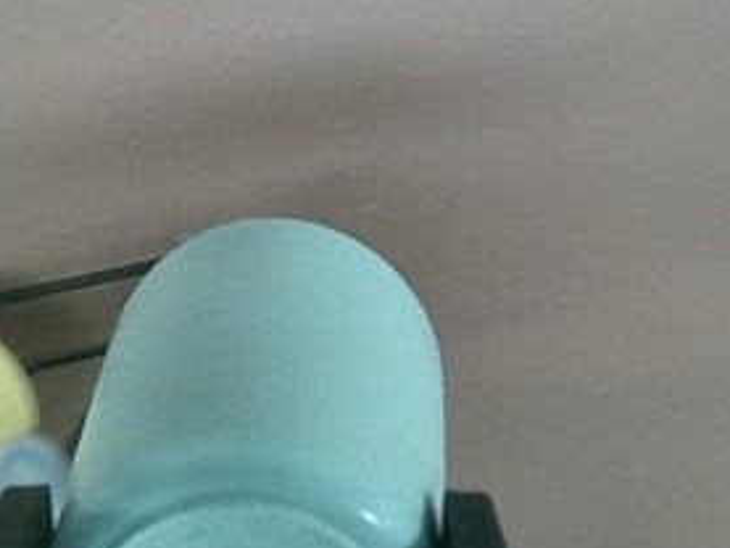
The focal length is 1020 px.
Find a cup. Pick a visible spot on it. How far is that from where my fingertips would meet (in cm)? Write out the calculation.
Where the fingertips would meet: at (253, 541), depth ≈ 16.4 cm
Cup: at (264, 433), depth ≈ 14.0 cm
Forward = object depth - fingertip depth = 14.0 - 16.4 = -2.4 cm
Right of the fingertips ≈ 0.3 cm
Down from the fingertips ≈ -2.4 cm
Distance = sqrt(forward^2 + right^2 + down^2) = sqrt((-2.4)^2 + 0.3^2 + (-2.4)^2) = 3.4 cm
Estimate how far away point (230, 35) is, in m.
0.38
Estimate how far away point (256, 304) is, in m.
0.18
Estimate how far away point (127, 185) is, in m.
0.39
